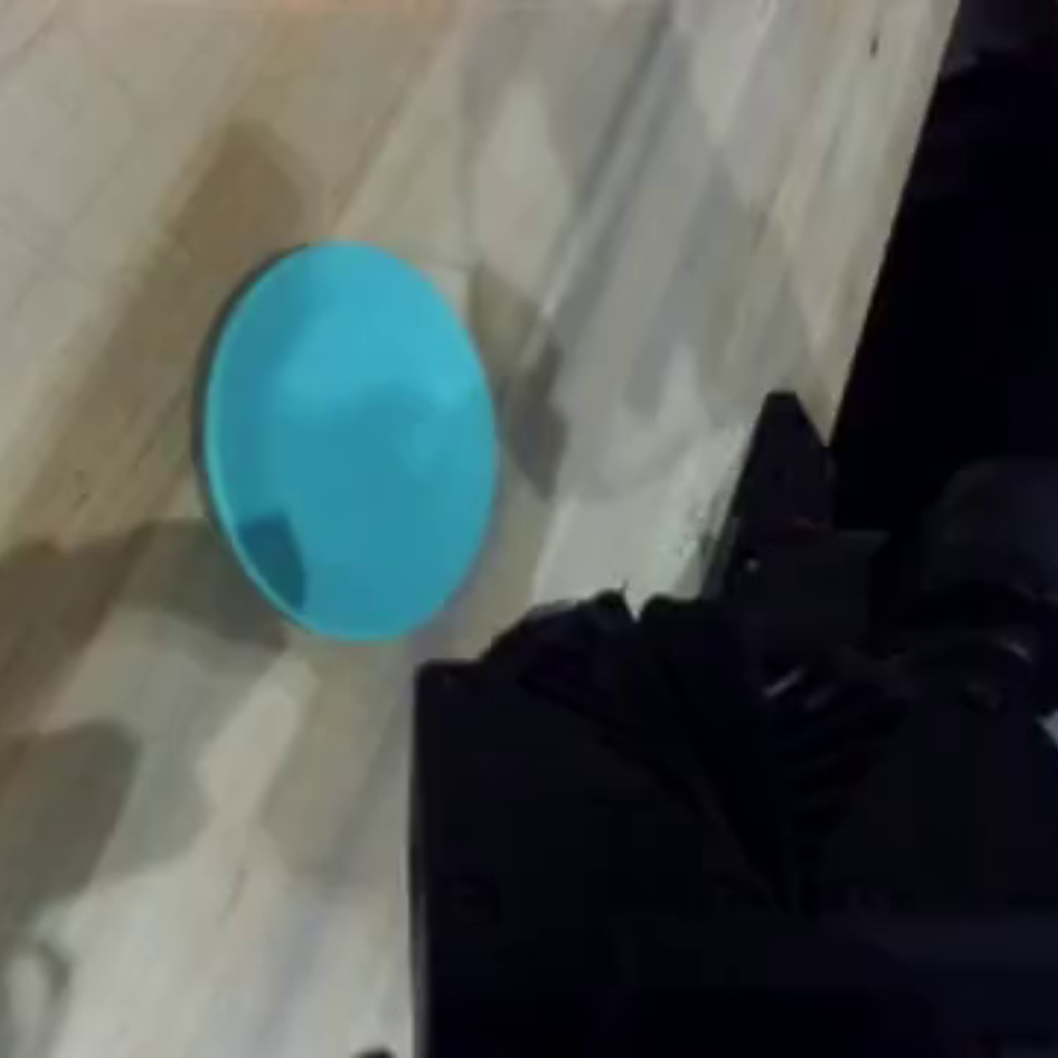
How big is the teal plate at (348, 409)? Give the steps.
True span ≈ 11.3 cm
Edge pixels: (348, 245), (348, 639)
Span in pixels = 639 - 245 = 394 px
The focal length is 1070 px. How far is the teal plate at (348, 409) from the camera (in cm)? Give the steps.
Distance from the camera = focal length × true span / span in pixels = 1070 × 11.3 / 394 = 30.7 cm
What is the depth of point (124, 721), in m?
0.263
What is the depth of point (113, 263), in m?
0.262
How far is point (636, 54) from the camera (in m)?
0.432
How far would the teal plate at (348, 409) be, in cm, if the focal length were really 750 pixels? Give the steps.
Distance from the camera = focal length × true span / span in pixels = 750 × 11.3 / 394 = 21.5 cm
